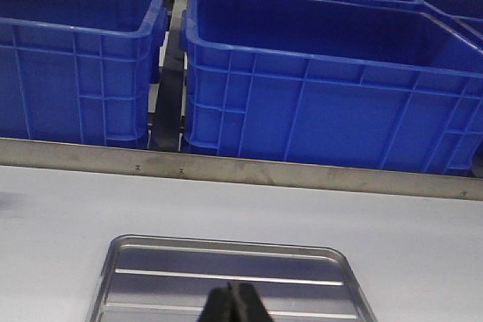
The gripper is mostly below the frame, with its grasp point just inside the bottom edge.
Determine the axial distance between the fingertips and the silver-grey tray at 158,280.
244mm.
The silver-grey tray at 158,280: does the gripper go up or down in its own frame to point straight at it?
Down.
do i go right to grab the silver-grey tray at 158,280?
No.
